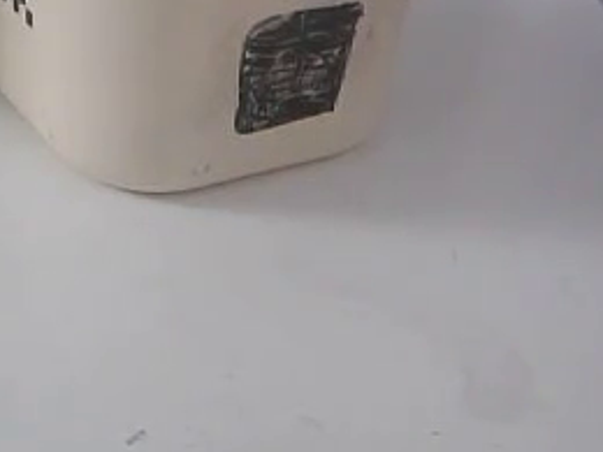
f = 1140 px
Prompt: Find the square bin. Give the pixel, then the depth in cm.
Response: x=158, y=12, 41.7 cm

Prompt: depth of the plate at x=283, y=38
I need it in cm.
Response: No plate visible

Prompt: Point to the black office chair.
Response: Not in the image

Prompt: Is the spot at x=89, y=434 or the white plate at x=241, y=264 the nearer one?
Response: White plate not visible

